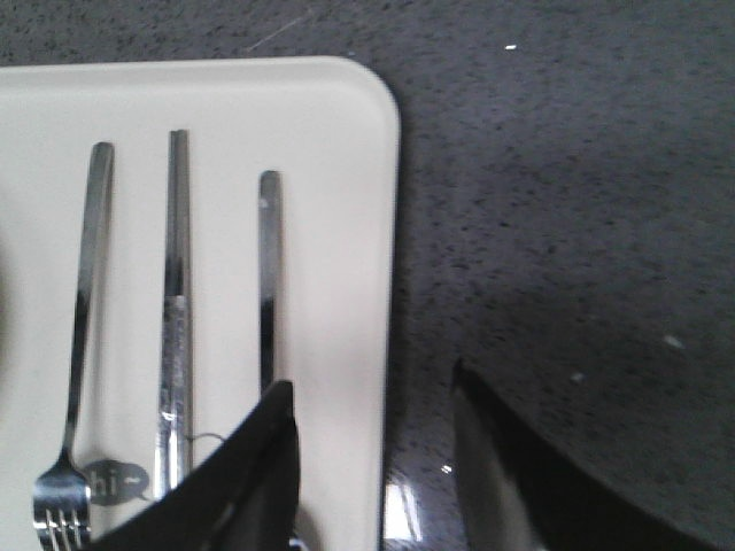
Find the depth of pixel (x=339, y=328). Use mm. 233 millimetres
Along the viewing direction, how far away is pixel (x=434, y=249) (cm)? 23.5 centimetres
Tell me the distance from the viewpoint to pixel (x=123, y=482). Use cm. 23.4 centimetres
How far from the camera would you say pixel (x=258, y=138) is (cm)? 25.0 centimetres
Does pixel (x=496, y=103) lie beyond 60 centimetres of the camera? no
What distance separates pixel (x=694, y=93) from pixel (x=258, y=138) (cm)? 18.2 centimetres
